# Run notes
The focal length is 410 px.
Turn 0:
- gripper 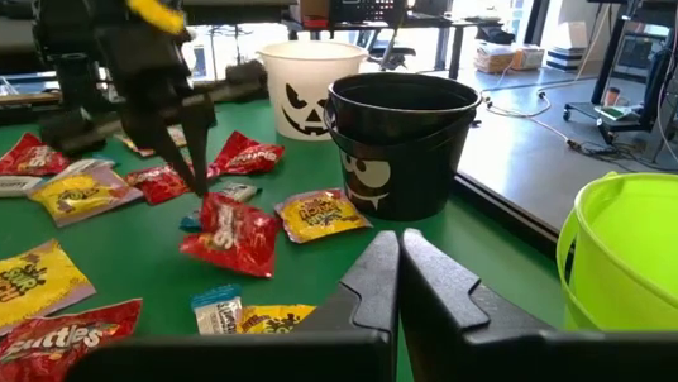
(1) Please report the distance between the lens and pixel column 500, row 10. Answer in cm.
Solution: 439 cm.
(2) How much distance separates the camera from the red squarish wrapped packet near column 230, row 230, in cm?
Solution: 34 cm.
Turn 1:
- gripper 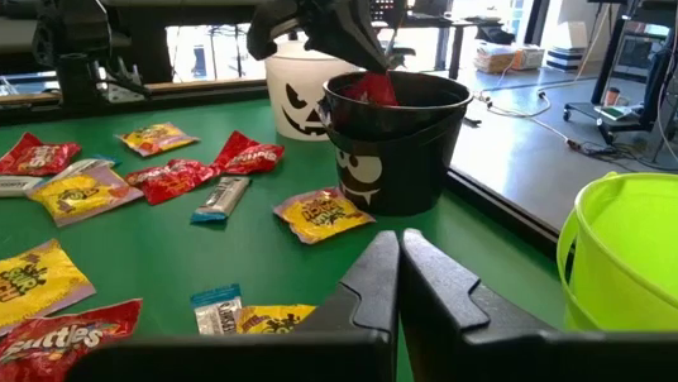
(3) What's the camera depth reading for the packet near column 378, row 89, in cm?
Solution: 40 cm.
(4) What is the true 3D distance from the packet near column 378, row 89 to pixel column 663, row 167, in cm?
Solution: 307 cm.
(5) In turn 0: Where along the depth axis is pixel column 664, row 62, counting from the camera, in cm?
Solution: 274 cm.
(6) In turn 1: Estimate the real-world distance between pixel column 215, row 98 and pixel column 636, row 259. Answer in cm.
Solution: 66 cm.
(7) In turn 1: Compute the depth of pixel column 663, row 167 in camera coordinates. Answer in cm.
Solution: 261 cm.
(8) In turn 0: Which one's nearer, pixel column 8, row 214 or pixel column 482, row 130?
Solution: Pixel column 8, row 214.
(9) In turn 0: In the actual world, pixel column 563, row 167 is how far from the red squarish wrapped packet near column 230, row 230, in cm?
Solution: 272 cm.
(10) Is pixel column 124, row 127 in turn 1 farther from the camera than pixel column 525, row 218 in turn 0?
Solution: Yes.
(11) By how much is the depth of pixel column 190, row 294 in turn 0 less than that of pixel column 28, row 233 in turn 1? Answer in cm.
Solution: 6 cm.
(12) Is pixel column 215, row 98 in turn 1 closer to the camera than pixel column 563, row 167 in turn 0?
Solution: Yes.
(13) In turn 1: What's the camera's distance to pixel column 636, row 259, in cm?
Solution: 25 cm.
